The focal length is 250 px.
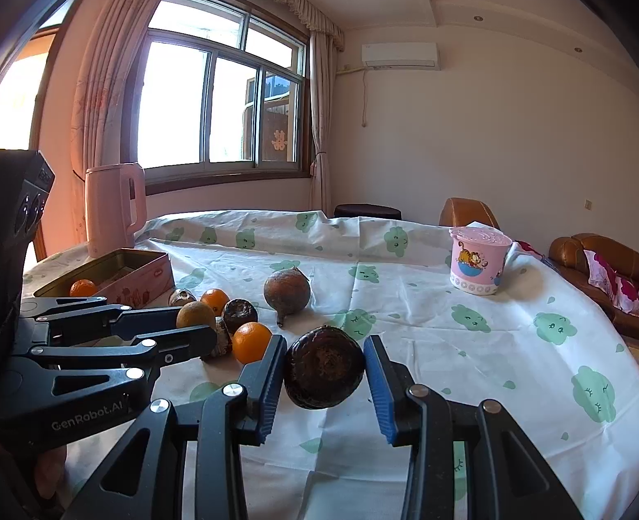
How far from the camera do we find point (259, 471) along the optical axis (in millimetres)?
100

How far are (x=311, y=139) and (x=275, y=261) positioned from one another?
7.381 ft

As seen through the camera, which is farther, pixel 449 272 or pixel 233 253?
pixel 233 253

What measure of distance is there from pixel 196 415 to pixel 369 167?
2.621 metres

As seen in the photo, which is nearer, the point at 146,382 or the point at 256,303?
the point at 146,382

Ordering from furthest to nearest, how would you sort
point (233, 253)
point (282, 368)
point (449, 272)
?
point (233, 253) > point (449, 272) > point (282, 368)

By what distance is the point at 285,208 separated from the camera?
7.241 ft

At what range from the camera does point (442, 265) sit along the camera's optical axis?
1.333ft

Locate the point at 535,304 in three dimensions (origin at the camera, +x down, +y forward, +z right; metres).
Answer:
(0.053, 0.237, 0.284)

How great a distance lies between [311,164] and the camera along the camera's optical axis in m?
2.384

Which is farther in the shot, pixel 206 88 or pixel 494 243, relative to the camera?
pixel 206 88

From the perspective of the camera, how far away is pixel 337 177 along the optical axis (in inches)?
102.47

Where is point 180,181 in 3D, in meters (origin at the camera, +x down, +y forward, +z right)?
(-0.476, 1.274, -0.815)

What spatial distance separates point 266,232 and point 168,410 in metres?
0.434

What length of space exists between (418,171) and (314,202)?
1076 mm

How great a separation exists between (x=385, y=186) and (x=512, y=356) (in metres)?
2.422

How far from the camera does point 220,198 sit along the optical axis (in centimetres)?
157.0

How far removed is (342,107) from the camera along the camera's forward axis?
2.356 meters

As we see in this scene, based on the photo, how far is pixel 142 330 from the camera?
126mm

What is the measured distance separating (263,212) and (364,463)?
19.29 inches

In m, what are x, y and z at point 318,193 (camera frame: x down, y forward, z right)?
(-0.657, 2.434, -0.015)

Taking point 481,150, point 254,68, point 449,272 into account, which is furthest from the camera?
point 481,150

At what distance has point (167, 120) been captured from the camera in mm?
1153
